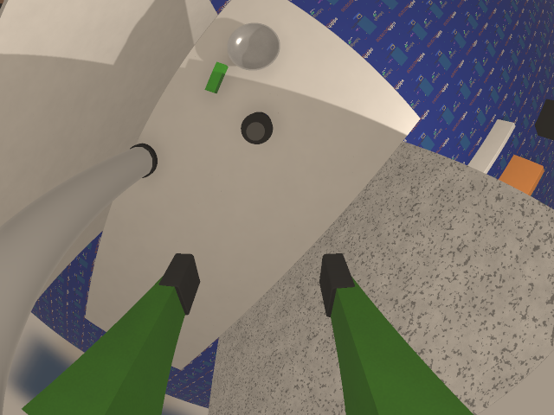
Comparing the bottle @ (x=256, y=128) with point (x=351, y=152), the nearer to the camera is the bottle @ (x=256, y=128).
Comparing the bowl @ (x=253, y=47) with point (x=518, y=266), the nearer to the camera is point (x=518, y=266).
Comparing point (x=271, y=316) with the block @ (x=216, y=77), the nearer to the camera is the block @ (x=216, y=77).
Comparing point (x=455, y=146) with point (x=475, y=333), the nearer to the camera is point (x=475, y=333).
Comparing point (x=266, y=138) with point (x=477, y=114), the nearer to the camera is point (x=266, y=138).
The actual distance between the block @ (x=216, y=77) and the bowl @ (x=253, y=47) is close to 11 cm.
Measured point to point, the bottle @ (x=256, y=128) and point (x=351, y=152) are 30 cm apart.
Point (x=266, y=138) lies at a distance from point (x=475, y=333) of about 56 cm.
